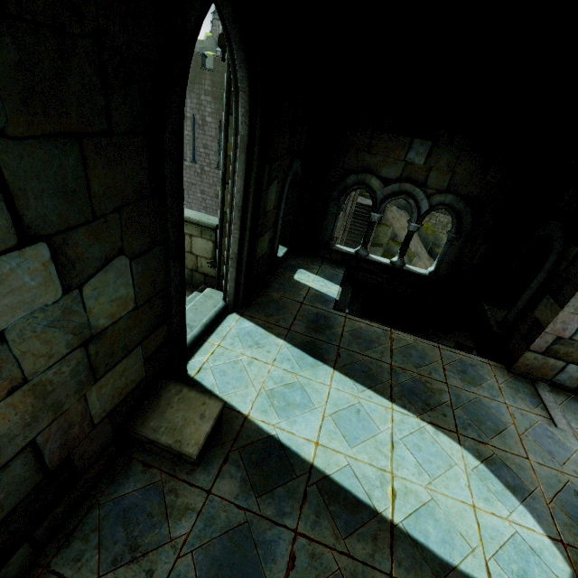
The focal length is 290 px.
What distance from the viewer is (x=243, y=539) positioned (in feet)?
8.88

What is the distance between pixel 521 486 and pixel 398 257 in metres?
5.11

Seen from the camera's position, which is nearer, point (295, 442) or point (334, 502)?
point (334, 502)

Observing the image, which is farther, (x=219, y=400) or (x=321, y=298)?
(x=321, y=298)

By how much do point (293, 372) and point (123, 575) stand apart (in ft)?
9.05

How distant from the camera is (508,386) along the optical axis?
200 inches

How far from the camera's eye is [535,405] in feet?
15.8

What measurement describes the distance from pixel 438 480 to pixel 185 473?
116 inches

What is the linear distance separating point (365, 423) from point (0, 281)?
401 centimetres

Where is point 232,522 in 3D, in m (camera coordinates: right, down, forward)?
(-0.55, 2.26, 2.80)

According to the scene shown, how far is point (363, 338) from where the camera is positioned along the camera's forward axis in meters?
5.48

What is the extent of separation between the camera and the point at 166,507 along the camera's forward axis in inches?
111

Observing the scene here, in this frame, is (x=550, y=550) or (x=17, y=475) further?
(x=550, y=550)

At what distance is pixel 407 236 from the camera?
23.7ft

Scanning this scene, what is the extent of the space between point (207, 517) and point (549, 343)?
227 inches

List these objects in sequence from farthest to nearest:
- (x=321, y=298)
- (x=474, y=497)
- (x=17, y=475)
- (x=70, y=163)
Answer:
(x=321, y=298) → (x=474, y=497) → (x=17, y=475) → (x=70, y=163)

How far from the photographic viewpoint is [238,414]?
374cm

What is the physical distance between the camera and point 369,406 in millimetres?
4203

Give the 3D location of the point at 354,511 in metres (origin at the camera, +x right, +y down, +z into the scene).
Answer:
(0.69, 2.36, 3.06)

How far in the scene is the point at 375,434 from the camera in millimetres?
3846

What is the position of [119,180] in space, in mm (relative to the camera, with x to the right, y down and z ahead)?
(-1174, -755, 2004)

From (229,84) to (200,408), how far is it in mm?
4321

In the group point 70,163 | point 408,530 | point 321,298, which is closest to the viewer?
point 70,163
